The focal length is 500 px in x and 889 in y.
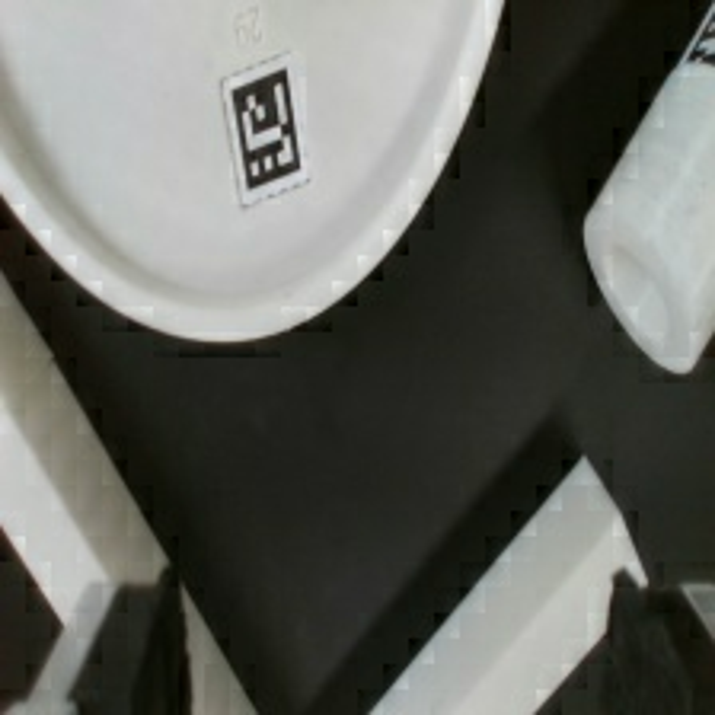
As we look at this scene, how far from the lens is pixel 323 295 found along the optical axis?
17.2 cm

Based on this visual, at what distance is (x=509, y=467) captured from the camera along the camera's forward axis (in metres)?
0.205

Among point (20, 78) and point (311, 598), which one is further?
point (311, 598)

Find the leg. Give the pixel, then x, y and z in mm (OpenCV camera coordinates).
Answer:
[665,240], at (94, -19, 158)

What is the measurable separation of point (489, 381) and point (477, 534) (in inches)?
1.49

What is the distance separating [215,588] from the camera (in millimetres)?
209

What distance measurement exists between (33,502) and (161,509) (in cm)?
4.6

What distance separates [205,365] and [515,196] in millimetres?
122

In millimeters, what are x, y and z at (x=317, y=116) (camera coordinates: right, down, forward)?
(-15, -46, 173)

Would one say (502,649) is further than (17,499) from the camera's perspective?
Yes

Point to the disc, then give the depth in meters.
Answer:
[161,161], 0.172 meters

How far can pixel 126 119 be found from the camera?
0.169 meters

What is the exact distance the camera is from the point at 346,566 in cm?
21.0

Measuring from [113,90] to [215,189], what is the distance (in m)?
0.036

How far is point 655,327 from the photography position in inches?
6.89

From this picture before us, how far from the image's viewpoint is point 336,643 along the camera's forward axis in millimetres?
215

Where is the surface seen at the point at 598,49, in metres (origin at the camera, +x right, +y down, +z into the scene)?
(0.084, -0.060, 0.180)

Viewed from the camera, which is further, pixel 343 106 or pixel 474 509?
pixel 474 509

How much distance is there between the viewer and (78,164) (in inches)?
6.63
